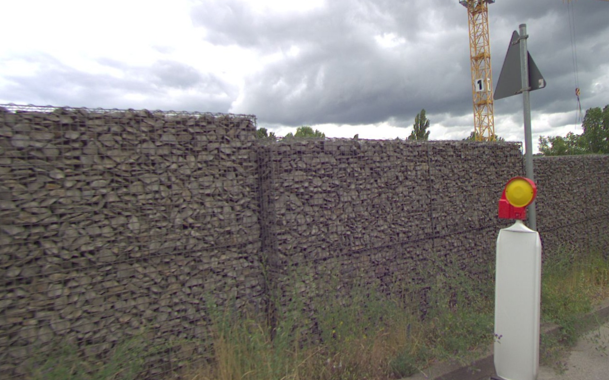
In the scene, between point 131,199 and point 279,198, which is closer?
point 131,199

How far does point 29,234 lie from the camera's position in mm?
2965

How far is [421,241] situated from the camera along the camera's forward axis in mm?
4866

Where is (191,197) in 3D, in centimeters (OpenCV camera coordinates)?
(-85, 5, 360)

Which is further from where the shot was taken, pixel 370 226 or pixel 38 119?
pixel 370 226

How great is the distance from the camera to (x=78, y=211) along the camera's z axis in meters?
3.10

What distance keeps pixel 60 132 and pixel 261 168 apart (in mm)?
1498

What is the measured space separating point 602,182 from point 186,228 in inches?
285

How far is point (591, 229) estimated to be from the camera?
24.1 feet

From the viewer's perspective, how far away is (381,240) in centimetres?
451

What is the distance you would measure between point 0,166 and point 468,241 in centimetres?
449

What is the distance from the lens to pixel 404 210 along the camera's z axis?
186 inches

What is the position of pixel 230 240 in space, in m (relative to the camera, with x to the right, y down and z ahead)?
(-0.58, 0.39, 3.79)

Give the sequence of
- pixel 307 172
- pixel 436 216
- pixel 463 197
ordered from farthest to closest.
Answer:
1. pixel 463 197
2. pixel 436 216
3. pixel 307 172

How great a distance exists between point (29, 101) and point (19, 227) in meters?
0.73

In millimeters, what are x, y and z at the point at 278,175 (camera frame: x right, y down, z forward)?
(-204, -116, 3867)

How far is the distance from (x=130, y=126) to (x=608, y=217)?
7.85 meters

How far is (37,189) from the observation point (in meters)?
3.00

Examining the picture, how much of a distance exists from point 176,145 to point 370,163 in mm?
1828

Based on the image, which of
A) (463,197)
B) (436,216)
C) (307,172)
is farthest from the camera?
(463,197)

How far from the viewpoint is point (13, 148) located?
9.57ft

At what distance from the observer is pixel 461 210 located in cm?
532

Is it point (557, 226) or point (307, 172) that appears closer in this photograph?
point (307, 172)
